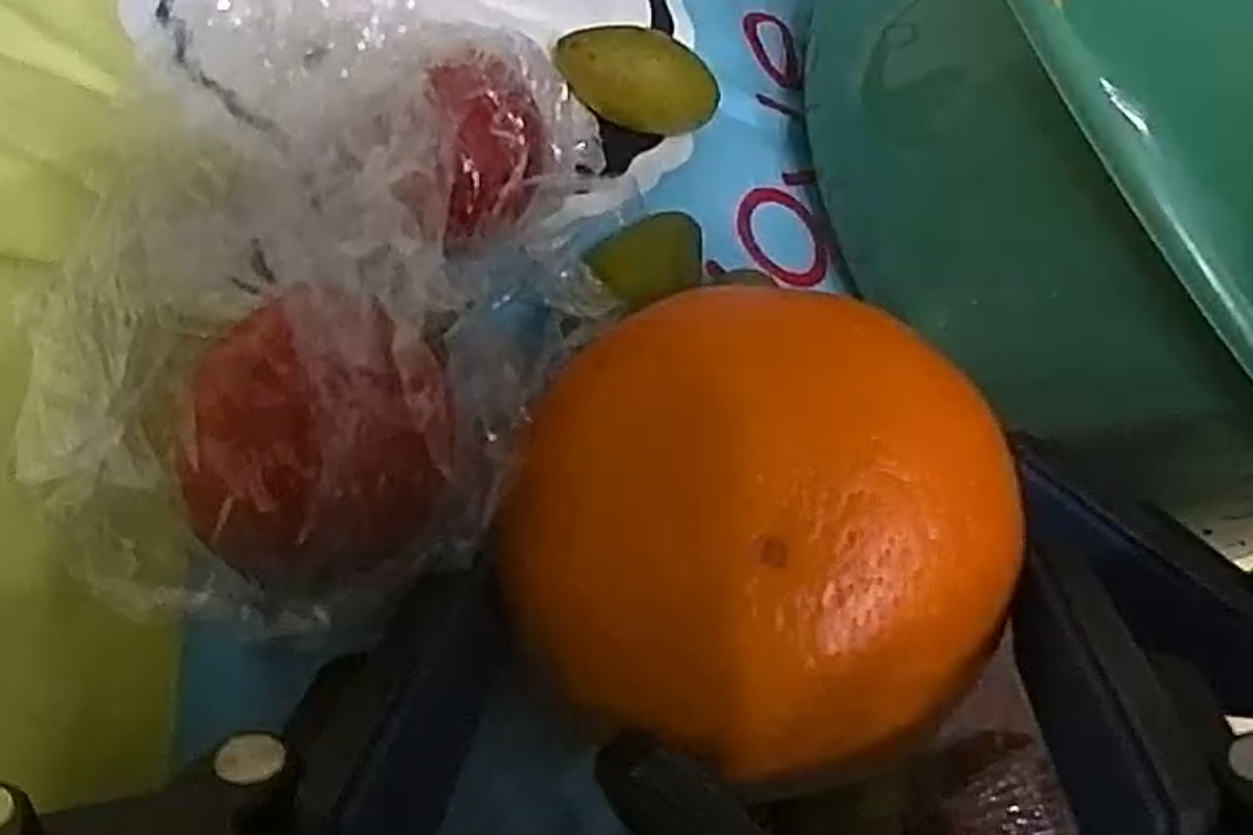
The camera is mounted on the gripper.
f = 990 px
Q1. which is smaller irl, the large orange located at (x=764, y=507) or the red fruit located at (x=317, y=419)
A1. The red fruit.

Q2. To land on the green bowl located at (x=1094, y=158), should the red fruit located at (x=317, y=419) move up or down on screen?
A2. Up.

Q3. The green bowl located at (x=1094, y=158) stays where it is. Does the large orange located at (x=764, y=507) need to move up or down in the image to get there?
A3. Up.

